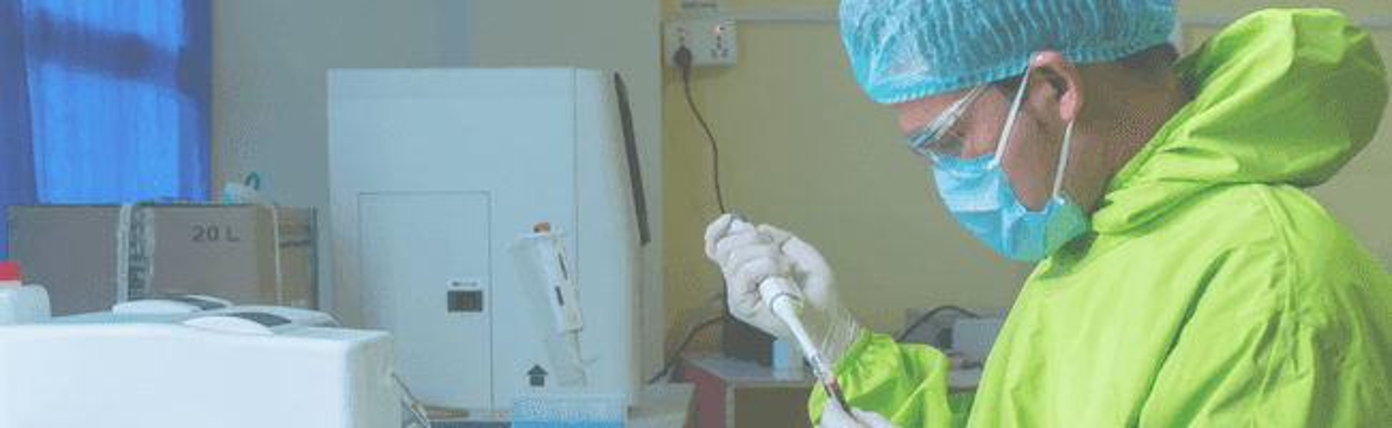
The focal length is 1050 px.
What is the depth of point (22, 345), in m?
0.77
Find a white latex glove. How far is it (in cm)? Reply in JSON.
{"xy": [780, 262], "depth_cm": 116.0}
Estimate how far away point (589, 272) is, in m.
1.58
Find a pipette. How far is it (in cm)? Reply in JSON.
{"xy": [789, 313], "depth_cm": 106.4}
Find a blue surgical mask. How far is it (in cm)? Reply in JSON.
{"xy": [1003, 206], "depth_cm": 94.7}
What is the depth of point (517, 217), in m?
1.57
